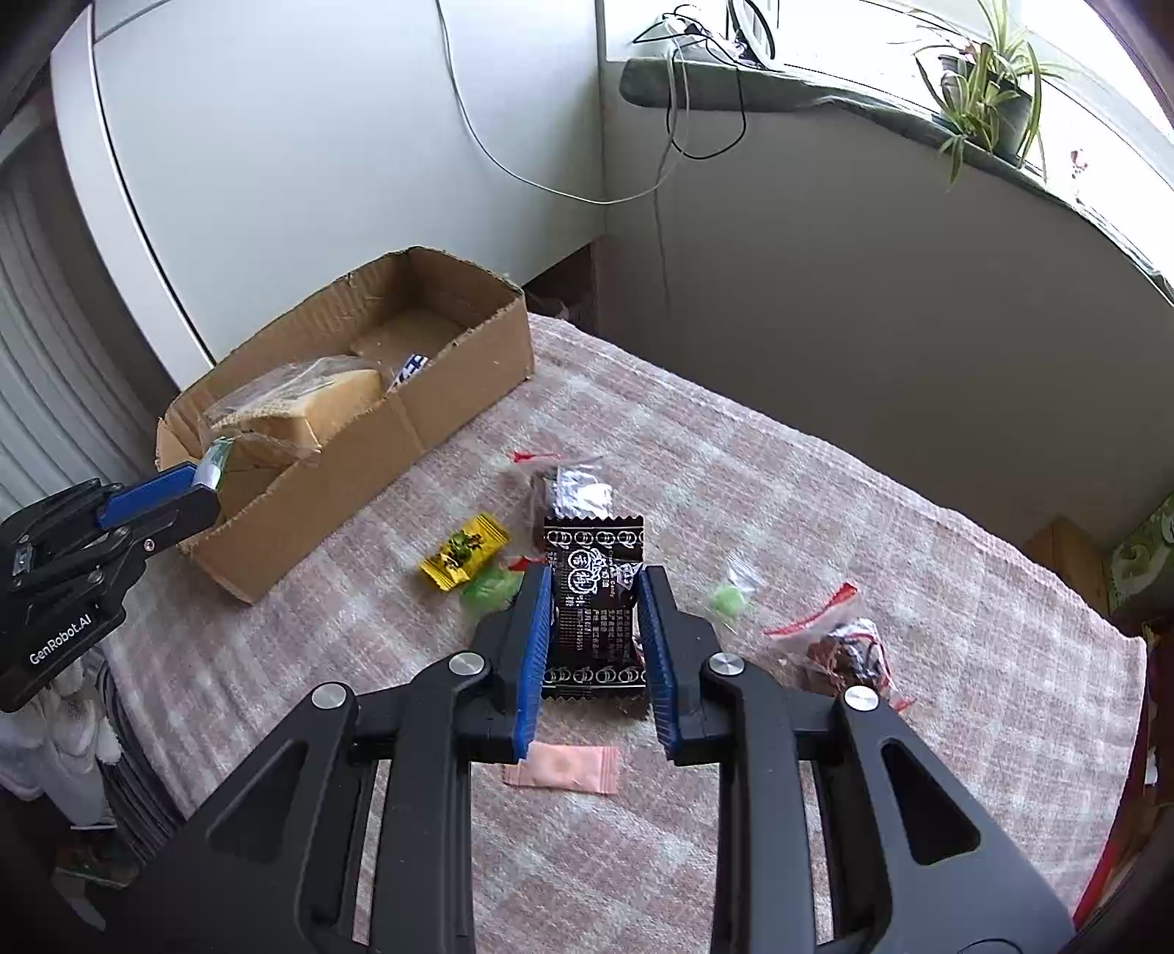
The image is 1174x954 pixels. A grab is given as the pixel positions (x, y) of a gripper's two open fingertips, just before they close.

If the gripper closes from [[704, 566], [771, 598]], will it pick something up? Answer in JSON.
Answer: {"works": true}

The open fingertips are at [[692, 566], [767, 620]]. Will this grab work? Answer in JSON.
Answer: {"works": true}

